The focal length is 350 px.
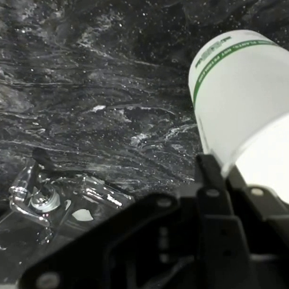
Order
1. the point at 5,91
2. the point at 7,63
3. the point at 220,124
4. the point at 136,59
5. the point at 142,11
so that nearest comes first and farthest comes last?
the point at 220,124
the point at 142,11
the point at 136,59
the point at 7,63
the point at 5,91

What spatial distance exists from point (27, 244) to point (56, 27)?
0.258 meters

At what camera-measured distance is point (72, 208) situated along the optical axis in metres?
0.455

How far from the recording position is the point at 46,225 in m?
0.428

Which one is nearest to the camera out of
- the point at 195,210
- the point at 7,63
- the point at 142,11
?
the point at 195,210

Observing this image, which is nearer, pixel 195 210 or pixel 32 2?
pixel 195 210

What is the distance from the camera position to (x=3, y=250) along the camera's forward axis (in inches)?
16.13

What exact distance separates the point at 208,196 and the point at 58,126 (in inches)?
12.27

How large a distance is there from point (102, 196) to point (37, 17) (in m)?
0.276

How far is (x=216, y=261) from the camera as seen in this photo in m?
0.085

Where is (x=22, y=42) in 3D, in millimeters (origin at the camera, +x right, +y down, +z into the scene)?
(-112, -94, 318)

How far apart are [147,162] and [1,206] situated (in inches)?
14.40

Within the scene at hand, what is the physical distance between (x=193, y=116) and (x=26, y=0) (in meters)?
0.180

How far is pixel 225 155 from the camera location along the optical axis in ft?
0.483

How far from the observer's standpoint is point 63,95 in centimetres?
36.5

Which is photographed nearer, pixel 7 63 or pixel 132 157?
pixel 7 63

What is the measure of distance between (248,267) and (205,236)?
1.6cm

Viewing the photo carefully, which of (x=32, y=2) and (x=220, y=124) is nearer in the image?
(x=220, y=124)

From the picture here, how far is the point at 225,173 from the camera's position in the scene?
14.7 centimetres

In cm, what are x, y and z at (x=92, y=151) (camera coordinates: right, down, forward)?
(-6.5, 0.9, 43.7)

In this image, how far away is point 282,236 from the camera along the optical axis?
95mm

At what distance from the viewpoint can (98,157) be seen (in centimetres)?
44.5

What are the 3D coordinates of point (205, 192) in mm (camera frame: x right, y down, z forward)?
(23, 18, 128)
